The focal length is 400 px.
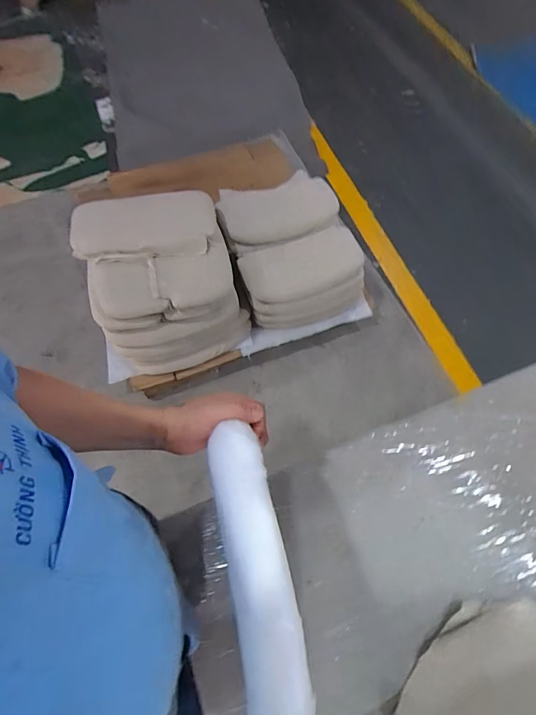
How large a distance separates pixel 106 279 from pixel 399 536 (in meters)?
1.104

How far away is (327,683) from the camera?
1.832ft

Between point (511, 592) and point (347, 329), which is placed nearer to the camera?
point (511, 592)

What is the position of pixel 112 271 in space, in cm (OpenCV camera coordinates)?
(-50.1, -27.8, 129.1)

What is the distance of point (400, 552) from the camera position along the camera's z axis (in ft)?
2.119

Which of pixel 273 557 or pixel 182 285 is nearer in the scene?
pixel 273 557

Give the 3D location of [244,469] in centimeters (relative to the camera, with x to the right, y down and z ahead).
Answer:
(-2.6, 12.3, 44.0)

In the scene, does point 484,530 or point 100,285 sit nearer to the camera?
point 484,530

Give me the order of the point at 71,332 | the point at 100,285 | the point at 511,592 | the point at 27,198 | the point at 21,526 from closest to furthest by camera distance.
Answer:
1. the point at 21,526
2. the point at 511,592
3. the point at 100,285
4. the point at 71,332
5. the point at 27,198

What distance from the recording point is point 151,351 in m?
1.350

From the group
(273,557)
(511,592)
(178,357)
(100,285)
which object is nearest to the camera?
(273,557)

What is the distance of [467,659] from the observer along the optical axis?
1.888 ft

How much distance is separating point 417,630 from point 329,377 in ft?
3.574

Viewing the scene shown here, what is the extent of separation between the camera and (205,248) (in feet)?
4.266

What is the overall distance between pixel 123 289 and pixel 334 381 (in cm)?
86.4

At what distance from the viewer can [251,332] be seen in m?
1.561

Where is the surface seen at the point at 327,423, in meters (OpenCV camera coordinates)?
(0.219, 0.246, 1.489)

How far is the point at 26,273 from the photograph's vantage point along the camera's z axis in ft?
6.030

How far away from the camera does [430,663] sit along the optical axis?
22.52 inches

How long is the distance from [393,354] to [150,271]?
1.013 m

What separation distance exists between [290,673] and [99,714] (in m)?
0.172

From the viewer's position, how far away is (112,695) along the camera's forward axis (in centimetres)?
28.0

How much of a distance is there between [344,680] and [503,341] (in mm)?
2173
